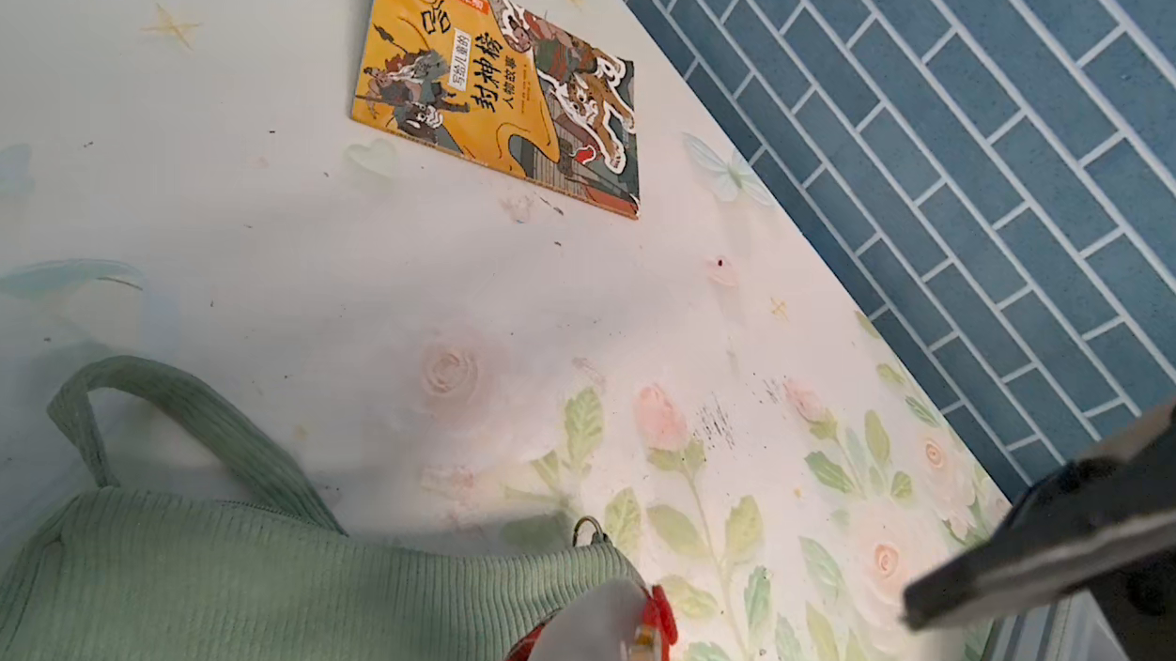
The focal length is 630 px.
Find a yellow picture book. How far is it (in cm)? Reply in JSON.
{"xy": [483, 82], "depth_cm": 49.3}
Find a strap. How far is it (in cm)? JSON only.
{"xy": [270, 473], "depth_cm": 30.5}
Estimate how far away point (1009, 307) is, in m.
0.60
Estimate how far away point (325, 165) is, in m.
0.40
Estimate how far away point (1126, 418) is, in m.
0.58
